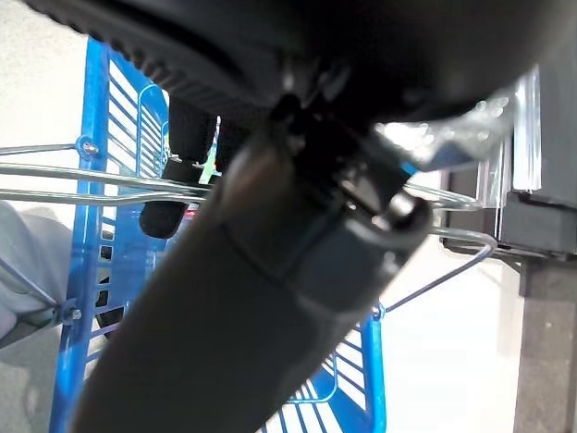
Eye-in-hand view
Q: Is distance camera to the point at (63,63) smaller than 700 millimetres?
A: Yes
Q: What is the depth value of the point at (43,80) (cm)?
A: 41.4
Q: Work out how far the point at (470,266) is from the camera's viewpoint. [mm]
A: 689
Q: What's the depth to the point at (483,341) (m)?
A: 0.695
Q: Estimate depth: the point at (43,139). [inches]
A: 16.0
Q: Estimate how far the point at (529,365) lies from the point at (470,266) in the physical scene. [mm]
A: 360
